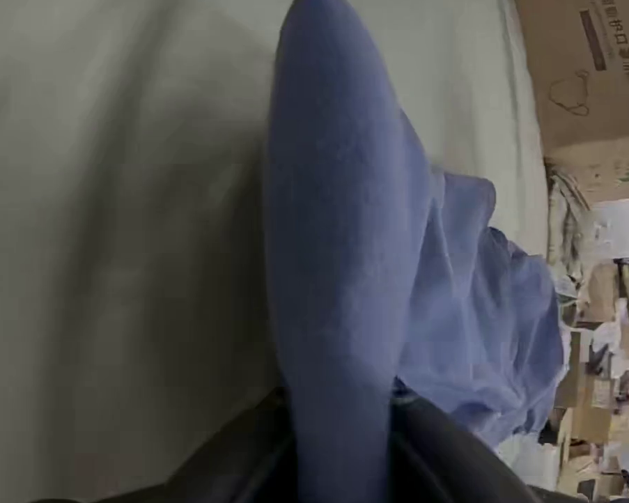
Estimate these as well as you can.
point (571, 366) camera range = 118.8 cm
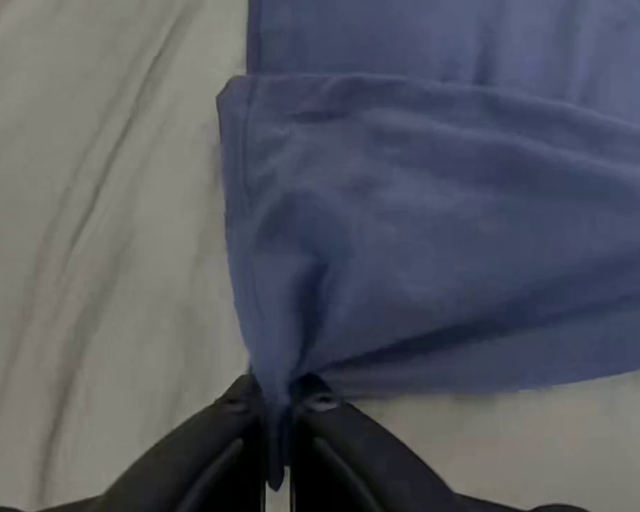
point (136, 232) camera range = 12.9 cm
